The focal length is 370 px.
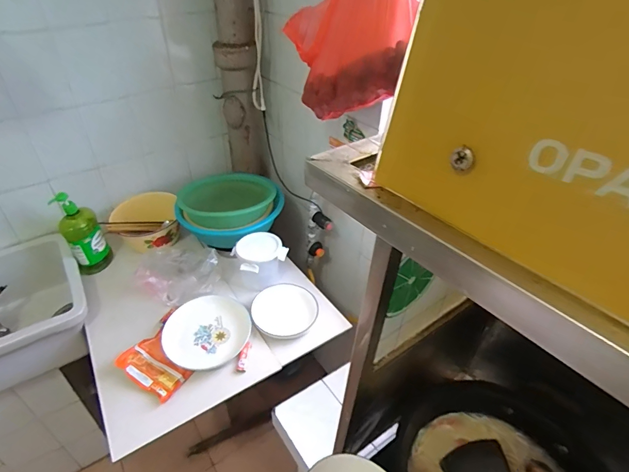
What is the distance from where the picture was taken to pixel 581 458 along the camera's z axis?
0.645 metres

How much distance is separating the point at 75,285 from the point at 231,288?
0.481 meters

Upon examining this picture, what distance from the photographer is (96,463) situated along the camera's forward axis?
1.252 meters

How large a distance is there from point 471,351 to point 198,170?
3.414 ft

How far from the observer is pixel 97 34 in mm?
980

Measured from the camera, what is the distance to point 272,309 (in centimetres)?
98.3

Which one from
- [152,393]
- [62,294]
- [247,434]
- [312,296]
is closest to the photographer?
[152,393]

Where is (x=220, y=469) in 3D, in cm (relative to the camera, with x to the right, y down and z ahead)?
(-34.3, 84.2, 131.5)

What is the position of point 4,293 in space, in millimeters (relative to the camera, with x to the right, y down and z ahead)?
(-921, 172, 1016)

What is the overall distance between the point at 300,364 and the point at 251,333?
0.671 meters

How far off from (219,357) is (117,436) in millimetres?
259

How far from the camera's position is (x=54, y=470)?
1171mm

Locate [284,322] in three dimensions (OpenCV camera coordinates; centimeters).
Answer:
(-8.1, 22.3, 95.6)

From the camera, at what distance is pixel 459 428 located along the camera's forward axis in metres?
0.692

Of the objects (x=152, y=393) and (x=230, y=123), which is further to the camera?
(x=230, y=123)

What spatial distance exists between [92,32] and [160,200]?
0.518m

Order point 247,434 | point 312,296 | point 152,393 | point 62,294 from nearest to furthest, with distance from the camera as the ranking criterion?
point 152,393 → point 312,296 → point 62,294 → point 247,434

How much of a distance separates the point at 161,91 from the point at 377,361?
1.063 meters

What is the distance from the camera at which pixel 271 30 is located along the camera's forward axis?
112.3 centimetres

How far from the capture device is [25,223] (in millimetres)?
1056

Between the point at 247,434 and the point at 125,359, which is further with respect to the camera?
the point at 247,434

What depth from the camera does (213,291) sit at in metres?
1.028

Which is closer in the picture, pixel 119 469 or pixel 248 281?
pixel 248 281
